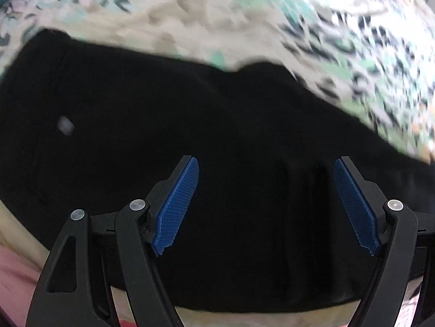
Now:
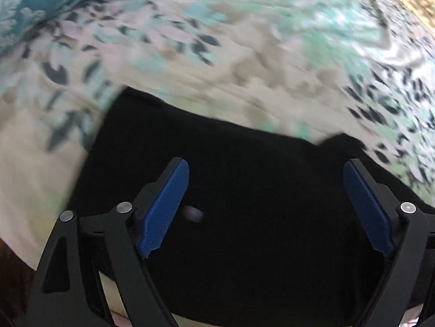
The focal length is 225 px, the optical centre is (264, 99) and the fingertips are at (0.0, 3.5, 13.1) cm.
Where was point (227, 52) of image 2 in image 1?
[147, 1]
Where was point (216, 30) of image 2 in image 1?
out of view
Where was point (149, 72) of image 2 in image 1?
[71, 23]
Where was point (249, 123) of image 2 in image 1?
[154, 52]
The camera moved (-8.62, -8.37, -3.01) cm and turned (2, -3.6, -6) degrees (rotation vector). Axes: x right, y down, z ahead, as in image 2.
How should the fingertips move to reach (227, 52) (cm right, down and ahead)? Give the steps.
Same point in image 1: (147, 1)
Lens distortion: too large to triangulate
Estimated depth ≈ 32.4 cm
Right of the camera ≈ -5.4 cm
Down from the camera ≈ -6.9 cm
Offset = (right, down, depth) - fingertips = (-5.4, -6.9, 32.4) - (0.0, 3.5, 13.1) = (-5.4, -10.4, 19.3) cm
Between the fingers? no
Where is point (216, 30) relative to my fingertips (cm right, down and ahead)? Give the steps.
Same point in image 1: out of view, so can't triangulate
Estimated depth ≈ 33.9 cm
Right of the camera ≈ -7.6 cm
Down from the camera ≈ -10.9 cm
Offset = (right, down, depth) - fingertips = (-7.6, -10.9, 33.9) - (0.0, 3.5, 13.1) = (-7.6, -14.4, 20.8) cm
Between the fingers? no
